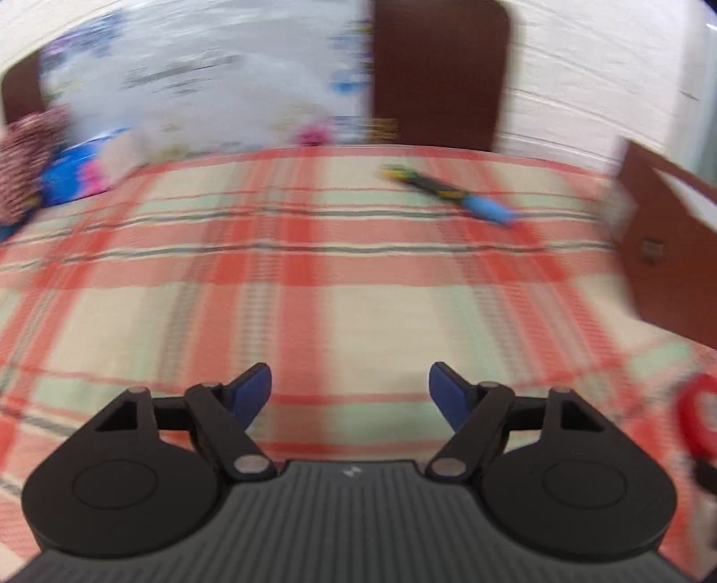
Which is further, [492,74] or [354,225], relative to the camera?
[492,74]

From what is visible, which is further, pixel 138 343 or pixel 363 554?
pixel 138 343

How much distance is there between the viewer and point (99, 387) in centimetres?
15.1

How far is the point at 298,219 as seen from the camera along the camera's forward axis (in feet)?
0.907

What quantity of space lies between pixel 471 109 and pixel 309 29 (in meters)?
0.242

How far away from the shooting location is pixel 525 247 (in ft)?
0.871

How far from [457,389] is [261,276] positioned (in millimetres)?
158

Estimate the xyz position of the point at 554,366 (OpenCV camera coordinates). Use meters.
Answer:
(0.129, 0.048, 0.178)

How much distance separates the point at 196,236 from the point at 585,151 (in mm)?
633

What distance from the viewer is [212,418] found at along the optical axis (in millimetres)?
75

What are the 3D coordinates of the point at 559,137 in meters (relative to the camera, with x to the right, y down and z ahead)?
(0.360, -0.261, 0.446)

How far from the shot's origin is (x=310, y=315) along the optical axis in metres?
0.202

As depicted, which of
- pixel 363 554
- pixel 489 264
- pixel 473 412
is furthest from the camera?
pixel 489 264

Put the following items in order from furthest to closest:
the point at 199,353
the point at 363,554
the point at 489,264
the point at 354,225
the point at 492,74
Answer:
the point at 492,74 > the point at 354,225 > the point at 489,264 > the point at 199,353 > the point at 363,554

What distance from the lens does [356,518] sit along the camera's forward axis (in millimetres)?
47

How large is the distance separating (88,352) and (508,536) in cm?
23.7

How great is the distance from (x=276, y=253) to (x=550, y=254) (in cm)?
23.5

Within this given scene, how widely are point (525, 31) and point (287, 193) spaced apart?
426 mm

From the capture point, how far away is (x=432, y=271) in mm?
237

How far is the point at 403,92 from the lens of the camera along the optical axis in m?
0.380

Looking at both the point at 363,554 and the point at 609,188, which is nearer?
the point at 363,554

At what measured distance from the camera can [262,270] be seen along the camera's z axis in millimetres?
229

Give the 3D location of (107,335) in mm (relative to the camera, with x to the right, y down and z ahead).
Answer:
(-163, 31, 180)
